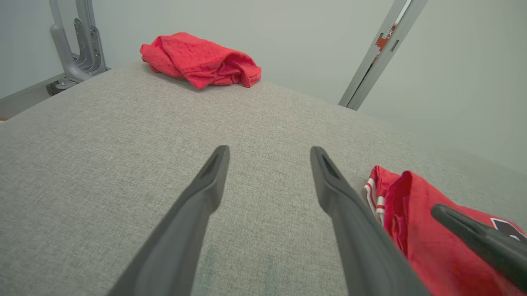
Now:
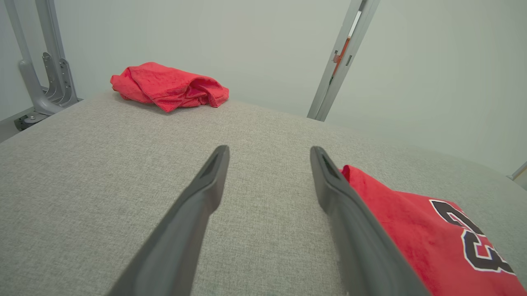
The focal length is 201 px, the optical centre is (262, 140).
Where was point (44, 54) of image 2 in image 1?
[75, 20]
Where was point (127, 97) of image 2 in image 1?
[156, 69]
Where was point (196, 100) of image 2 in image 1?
[228, 77]
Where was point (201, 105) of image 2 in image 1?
[233, 84]
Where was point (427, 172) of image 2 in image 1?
[479, 182]
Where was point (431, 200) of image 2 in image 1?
[493, 219]
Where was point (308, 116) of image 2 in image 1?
[340, 102]
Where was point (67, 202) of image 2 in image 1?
[91, 181]
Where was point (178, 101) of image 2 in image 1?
[210, 78]
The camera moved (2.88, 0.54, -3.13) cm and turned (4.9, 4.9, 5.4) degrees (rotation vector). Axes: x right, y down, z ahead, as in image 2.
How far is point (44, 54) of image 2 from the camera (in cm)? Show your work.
Same point in image 1: (75, 20)
Lens distortion: too large to triangulate
Estimated depth ≈ 71.9 cm
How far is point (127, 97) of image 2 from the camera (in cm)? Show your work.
Same point in image 1: (156, 69)
Lens distortion: small
Corrected for the turn = (156, 69) rotated by (-4.9, -4.9, -5.4) degrees = (130, 96)
Parallax in x = 130 - 127 = 3 px, too small to triangulate
Estimated depth ≈ 35.5 cm
